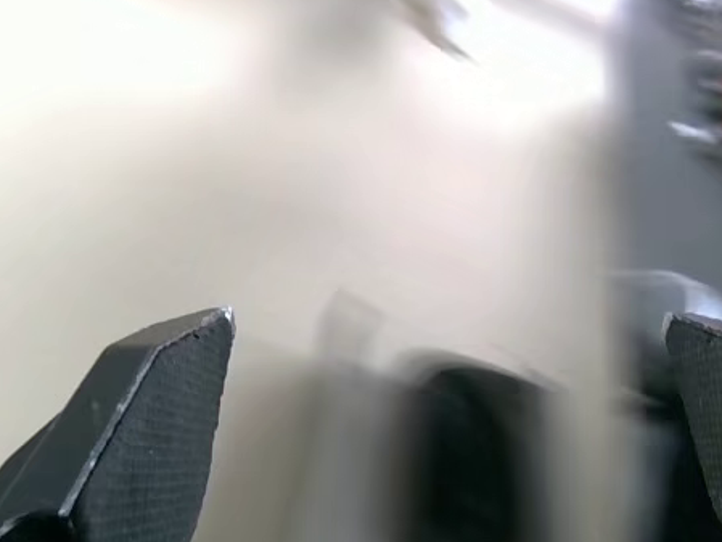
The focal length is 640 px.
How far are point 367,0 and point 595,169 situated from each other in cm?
16.6

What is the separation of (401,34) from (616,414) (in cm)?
23.8

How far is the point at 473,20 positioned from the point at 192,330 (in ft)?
1.187

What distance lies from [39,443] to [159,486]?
0.015 meters

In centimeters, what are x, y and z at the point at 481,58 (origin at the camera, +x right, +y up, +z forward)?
(7.4, 12.9, 37.8)

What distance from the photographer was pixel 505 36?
39.9 centimetres

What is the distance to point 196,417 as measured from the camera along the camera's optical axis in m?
0.089

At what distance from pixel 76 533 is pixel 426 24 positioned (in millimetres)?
367

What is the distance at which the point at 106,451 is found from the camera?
6.4 cm

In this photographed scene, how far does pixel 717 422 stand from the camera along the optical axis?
0.085 metres

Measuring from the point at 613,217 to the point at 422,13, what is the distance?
0.550ft

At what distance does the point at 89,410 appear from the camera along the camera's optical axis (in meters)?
0.068

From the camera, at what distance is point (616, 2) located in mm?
479

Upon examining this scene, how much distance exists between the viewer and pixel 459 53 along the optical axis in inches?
14.66

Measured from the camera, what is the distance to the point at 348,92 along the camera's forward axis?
323 millimetres

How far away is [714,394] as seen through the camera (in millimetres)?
87

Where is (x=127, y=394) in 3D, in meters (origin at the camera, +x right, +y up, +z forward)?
(-0.025, -0.013, 0.069)

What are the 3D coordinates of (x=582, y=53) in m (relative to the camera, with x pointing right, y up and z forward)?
(0.151, 0.148, 0.419)
